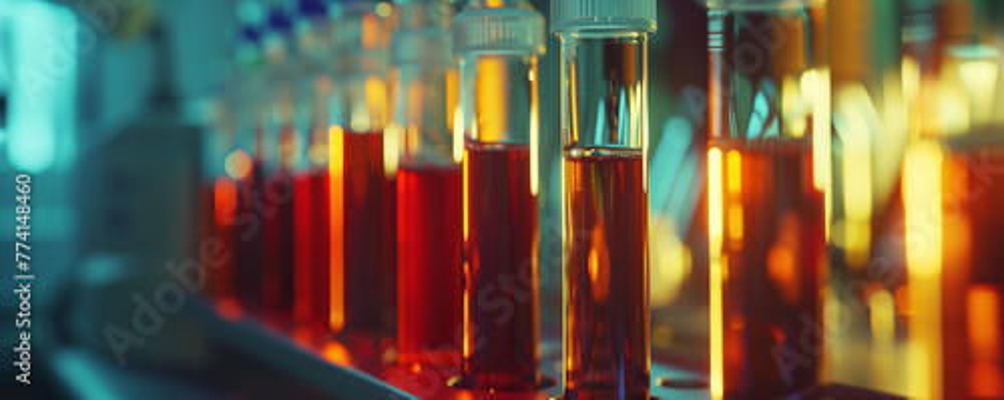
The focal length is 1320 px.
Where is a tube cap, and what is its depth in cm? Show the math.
Pixel: (420, 47)
Endpoints: (390, 47), (450, 47)
Span in the image = 450 - 390 = 60 px
True span ≈ 1.5 cm
Depth = focal length · true span / span in the image = 1320 · 1.5 / 60 = 33.0 cm
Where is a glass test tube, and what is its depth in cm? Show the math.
Pixel: (278, 173)
Endpoints: (278, 326), (282, 9)
Span in the image = √((282 - 278)² + (326 - 9)²) = 317 px
True span ≈ 10.1 cm
Depth = focal length · true span / span in the image = 1320 · 10.1 / 317 = 42.1 cm
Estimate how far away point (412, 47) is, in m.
0.33
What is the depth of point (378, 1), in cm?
36.7
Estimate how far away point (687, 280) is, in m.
0.40
